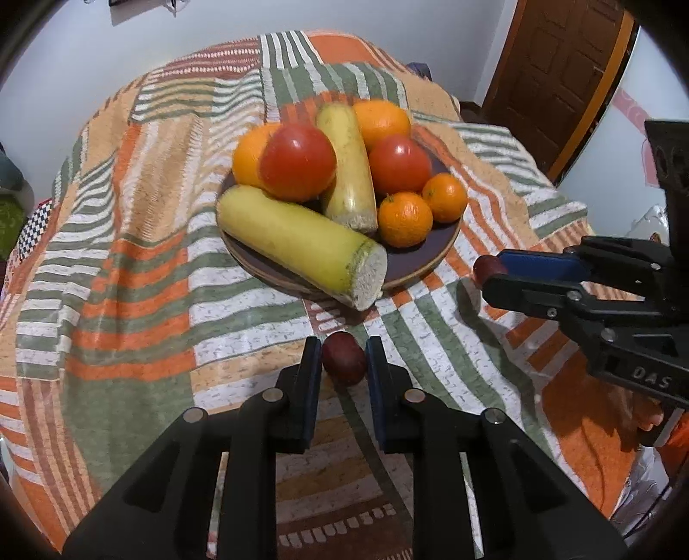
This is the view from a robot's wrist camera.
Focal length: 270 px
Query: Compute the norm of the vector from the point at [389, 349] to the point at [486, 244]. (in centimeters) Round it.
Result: That's roughly 11 cm.
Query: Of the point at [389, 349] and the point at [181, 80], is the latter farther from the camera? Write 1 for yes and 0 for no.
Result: 1
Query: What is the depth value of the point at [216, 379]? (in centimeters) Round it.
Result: Somewhere near 13 cm.
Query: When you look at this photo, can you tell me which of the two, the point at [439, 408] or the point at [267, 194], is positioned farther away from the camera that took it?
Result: Farther: the point at [267, 194]
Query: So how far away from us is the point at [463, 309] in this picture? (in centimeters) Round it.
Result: I'd say 15 cm.
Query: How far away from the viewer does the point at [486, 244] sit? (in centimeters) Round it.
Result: Around 18 cm.
